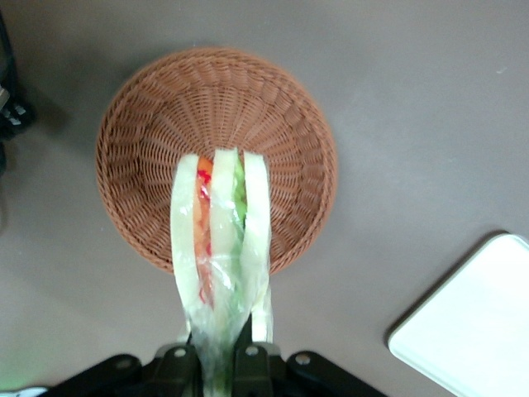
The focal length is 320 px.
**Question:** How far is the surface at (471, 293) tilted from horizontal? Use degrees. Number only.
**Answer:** 3

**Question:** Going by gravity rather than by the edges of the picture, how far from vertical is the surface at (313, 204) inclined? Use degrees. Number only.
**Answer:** 28

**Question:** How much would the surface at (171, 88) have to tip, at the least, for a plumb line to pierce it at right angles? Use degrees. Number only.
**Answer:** 60

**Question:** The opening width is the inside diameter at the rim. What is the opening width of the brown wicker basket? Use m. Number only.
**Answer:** 0.266

